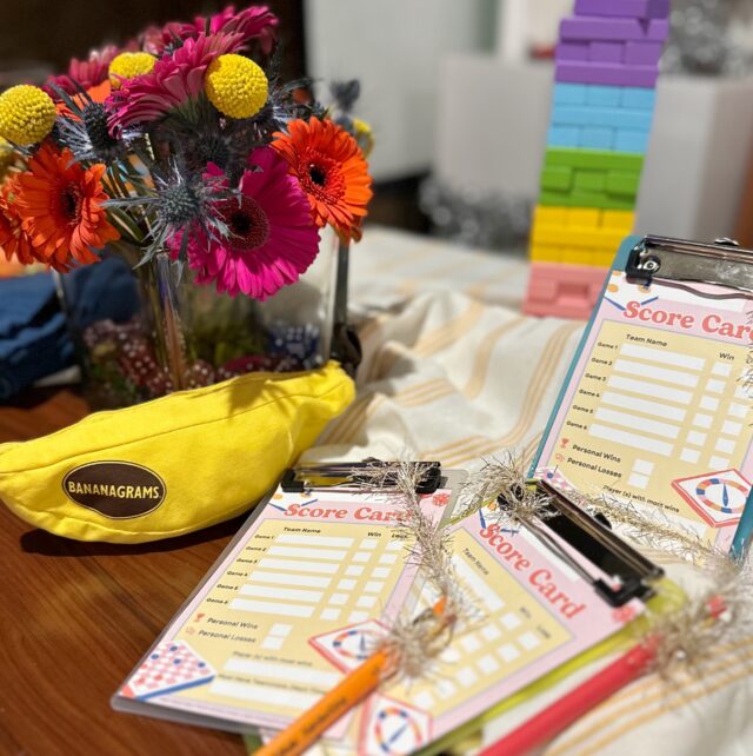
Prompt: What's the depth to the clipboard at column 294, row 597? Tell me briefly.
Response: About 0.607 metres.

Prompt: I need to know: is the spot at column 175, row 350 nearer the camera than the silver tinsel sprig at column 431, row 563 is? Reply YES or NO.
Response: NO

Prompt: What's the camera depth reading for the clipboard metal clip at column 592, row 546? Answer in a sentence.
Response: It's roughly 0.593 metres from the lens.

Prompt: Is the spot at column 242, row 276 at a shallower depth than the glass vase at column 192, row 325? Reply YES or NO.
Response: YES

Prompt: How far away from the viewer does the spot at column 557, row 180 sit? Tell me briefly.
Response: 0.868 metres from the camera.

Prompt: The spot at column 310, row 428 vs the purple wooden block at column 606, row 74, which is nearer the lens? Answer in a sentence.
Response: I'd say the spot at column 310, row 428.

